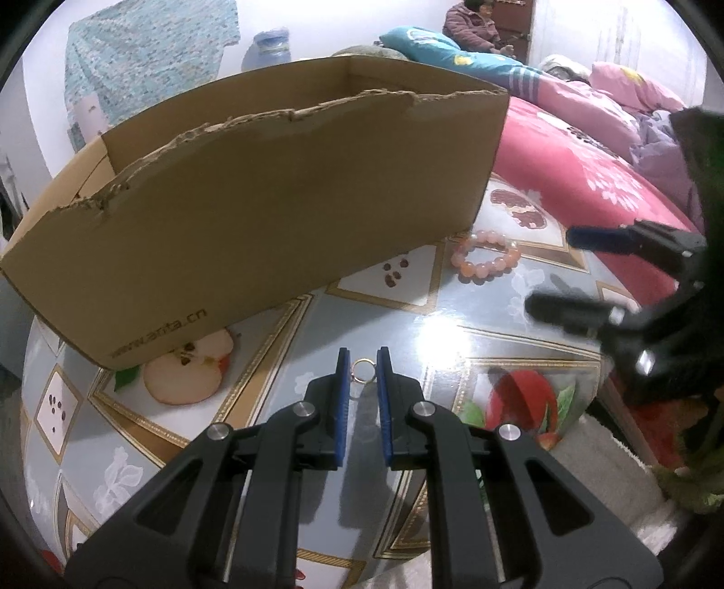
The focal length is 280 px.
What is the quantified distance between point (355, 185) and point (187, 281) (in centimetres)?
9.4

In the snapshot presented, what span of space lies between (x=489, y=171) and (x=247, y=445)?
8.03 inches

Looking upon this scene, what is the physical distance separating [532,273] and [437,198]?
0.307 ft

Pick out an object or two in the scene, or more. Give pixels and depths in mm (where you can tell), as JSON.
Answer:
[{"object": "small gold ring", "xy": [363, 371]}, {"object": "person", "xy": [475, 27]}, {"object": "pink bead bracelet", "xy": [487, 260]}, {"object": "open cardboard box", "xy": [271, 204], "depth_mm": 111}]

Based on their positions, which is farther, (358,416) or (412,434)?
(358,416)

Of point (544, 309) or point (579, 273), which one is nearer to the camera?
point (544, 309)

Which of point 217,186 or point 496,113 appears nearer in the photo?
point 217,186

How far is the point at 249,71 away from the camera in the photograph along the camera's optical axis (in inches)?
8.09

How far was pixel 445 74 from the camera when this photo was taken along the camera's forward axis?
0.509ft

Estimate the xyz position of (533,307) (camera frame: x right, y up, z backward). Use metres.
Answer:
(0.082, -0.009, -0.116)

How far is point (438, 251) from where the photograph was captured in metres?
0.193

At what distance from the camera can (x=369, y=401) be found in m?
0.129

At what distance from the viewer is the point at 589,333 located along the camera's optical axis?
0.087m

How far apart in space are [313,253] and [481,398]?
0.118m

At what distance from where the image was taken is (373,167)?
12.3 centimetres

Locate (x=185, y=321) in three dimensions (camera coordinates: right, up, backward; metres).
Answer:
(-0.099, -0.018, -0.131)

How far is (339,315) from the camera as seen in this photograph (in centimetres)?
16.0

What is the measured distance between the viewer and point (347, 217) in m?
0.139
